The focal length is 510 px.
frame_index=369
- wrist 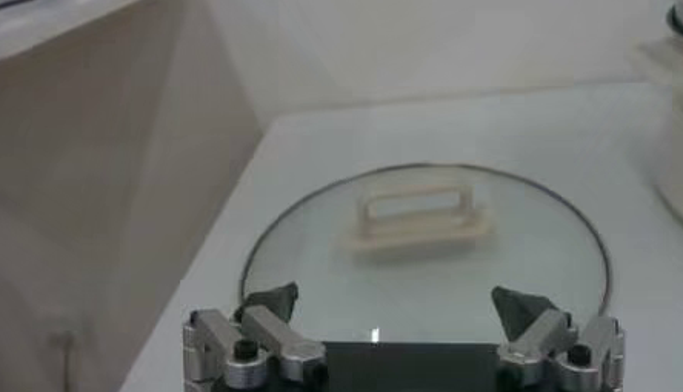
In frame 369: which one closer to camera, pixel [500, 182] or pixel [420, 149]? Checking pixel [500, 182] against pixel [420, 149], the one with less depth is pixel [500, 182].
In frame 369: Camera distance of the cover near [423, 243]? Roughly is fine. The cover near [423, 243] sits 410 mm from the camera.
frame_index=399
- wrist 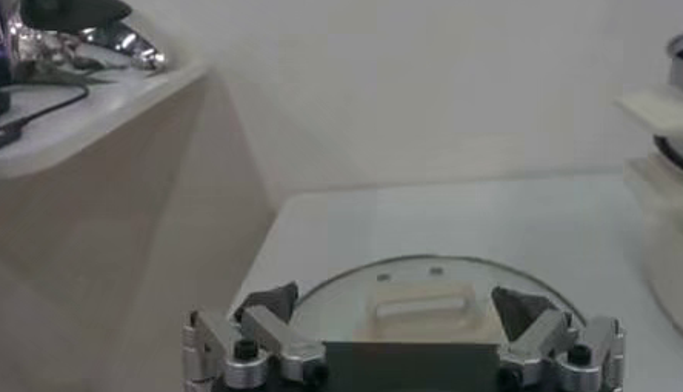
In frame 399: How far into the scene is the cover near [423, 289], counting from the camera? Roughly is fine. The depth of the cover near [423, 289] is 397 mm.
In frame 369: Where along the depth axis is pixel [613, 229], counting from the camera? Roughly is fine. The camera is separated from pixel [613, 229] by 387 mm.
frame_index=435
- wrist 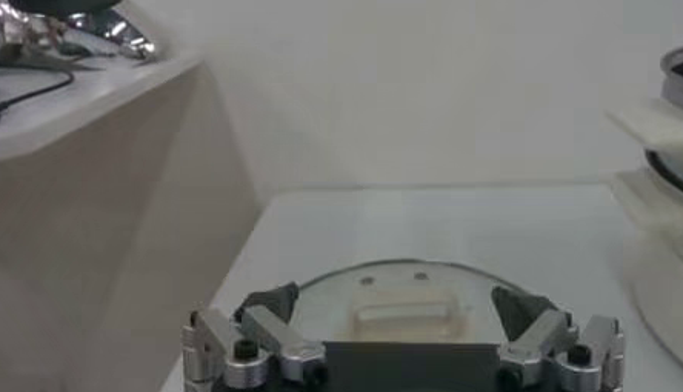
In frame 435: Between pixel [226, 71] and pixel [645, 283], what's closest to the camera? Looking at pixel [226, 71] and pixel [645, 283], the camera sits closer to pixel [645, 283].
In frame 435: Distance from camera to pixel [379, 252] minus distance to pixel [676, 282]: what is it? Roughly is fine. From the camera, pixel [379, 252] is more distant than pixel [676, 282] by 198 mm.
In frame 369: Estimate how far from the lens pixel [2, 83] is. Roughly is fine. The distance between the lens and pixel [2, 83] is 731 mm.
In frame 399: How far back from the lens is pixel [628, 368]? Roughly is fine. The distance between the lens and pixel [628, 368] is 374 mm.
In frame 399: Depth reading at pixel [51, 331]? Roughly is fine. Pixel [51, 331] lies at roughly 928 mm from the camera.
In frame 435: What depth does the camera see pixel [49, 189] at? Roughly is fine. Pixel [49, 189] appears at a camera distance of 782 mm.
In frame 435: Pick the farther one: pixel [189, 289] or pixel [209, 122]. From the camera's viewpoint, the farther of pixel [189, 289] and pixel [209, 122] is pixel [189, 289].
